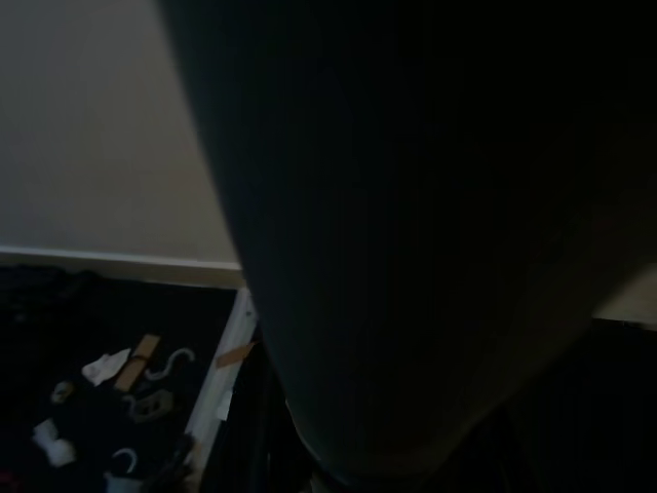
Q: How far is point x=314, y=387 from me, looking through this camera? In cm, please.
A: 5.7 cm.
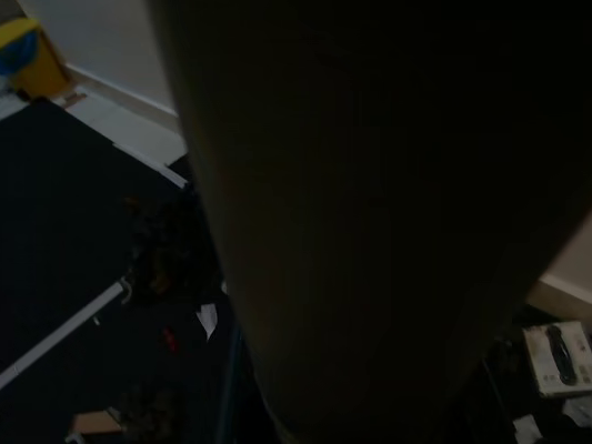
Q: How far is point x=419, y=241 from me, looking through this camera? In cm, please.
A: 3.9 cm.
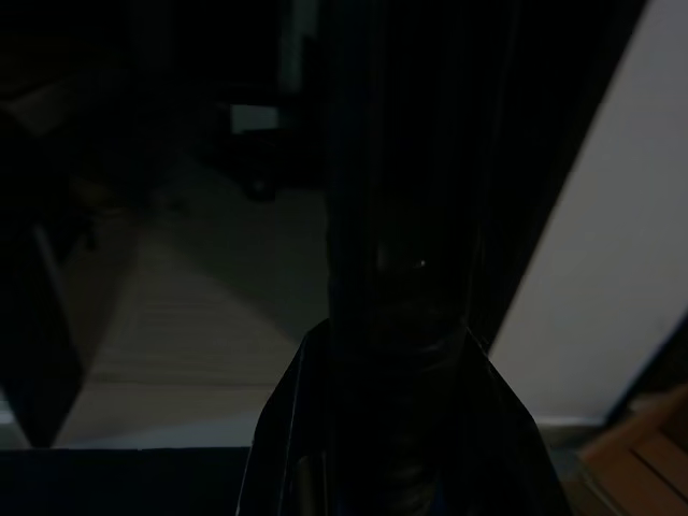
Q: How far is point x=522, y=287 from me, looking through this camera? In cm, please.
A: 69.6 cm.
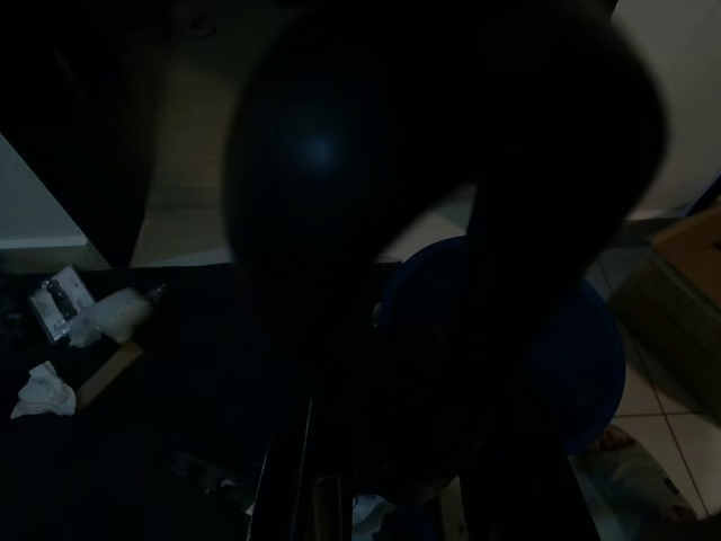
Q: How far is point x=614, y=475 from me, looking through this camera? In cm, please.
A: 68.7 cm.
